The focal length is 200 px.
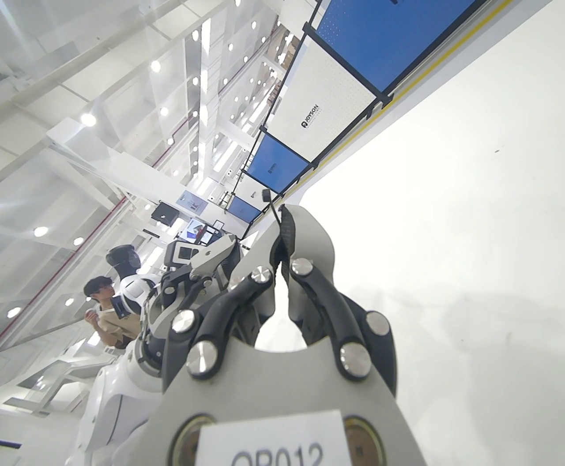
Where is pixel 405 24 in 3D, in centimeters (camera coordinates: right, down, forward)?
(75.3, -131.4, 132.3)

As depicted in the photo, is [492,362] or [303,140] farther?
[303,140]

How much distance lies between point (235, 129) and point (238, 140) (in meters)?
0.288

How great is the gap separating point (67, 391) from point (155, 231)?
3.511m

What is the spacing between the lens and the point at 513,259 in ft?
0.501

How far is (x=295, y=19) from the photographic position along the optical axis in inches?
158.01

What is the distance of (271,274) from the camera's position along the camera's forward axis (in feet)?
0.290

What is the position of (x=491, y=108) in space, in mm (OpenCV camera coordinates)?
(238, -133, 236)

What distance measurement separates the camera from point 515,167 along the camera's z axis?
18.3 cm

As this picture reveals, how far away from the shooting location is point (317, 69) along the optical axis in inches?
69.75

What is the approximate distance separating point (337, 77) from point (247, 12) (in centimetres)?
434.7

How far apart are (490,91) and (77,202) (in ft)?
17.164

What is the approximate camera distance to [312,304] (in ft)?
0.261

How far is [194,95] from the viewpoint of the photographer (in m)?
4.435

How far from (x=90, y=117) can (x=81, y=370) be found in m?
4.995

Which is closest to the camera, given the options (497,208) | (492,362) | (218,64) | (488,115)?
(492,362)

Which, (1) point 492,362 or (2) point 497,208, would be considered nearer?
(1) point 492,362

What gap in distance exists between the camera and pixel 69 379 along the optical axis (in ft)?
13.253

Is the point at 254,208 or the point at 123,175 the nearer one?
the point at 123,175

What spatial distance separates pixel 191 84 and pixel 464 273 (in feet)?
17.954

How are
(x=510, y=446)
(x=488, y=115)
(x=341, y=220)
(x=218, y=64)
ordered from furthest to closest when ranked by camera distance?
(x=218, y=64)
(x=341, y=220)
(x=488, y=115)
(x=510, y=446)

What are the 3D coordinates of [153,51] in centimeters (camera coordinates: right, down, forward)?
(-203.8, -245.6, 286.8)

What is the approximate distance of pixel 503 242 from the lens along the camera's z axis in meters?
0.163
